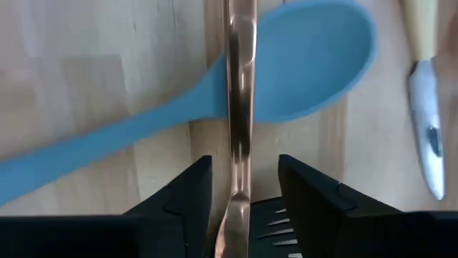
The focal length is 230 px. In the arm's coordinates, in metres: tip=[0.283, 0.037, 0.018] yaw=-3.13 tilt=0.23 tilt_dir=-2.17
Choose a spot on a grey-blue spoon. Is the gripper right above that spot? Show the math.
Grey-blue spoon: pixel (300, 65)
Spot straight below the gripper: (244, 156)
Gap right in the image ≈ 0.029 m
Gap up in the image ≈ 0.048 m
Image right, in the arm's axes = (cos(yaw), sin(yaw)) = (cos(-3.13), sin(-3.13)) = (-1.000, -0.012)
Image up, in the arm's axes = (-sin(yaw), cos(yaw)) = (0.012, -1.000)
Move = gap right × image right + gap up × image up = 0.029 × (-1.000, -0.012) + 0.048 × (0.012, -1.000) = (-0.028, -0.048) m
New position = tip + move = (0.283, 0.037) + (-0.028, -0.048) = (0.255, -0.011) m
Distance to move = √((-0.028)² + (-0.048)²) = 0.056 m
Lined up (within 0.02 m)? 0.056 ≥ 0.02, so no
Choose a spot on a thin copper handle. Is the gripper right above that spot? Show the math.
Thin copper handle: pixel (240, 107)
Spot straight below the gripper: (244, 156)
Gap right in the image ≈ -0.004 m
Gap up in the image ≈ 0.027 m
Image right, in the arm's axes = (cos(yaw), sin(yaw)) = (cos(-3.13), sin(-3.13)) = (-1.000, -0.012)
Image up, in the arm's axes = (-sin(yaw), cos(yaw)) = (0.012, -1.000)
Move = gap right × image right + gap up × image up = -0.004 × (-1.000, -0.012) + 0.027 × (0.012, -1.000) = (0.004, -0.027) m
New position = tip + move = (0.283, 0.037) + (0.004, -0.027) = (0.287, 0.010) m
Distance to move = √(0.004² + (-0.027)²) = 0.027 m
Lined up (within 0.02 m)? 0.027 ≥ 0.02, so no
